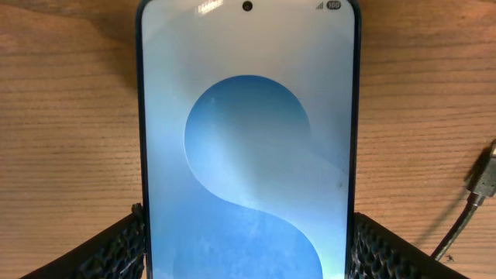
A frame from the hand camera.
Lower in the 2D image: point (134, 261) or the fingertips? point (134, 261)
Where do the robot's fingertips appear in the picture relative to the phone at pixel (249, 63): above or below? below
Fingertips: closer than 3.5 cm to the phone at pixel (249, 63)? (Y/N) N
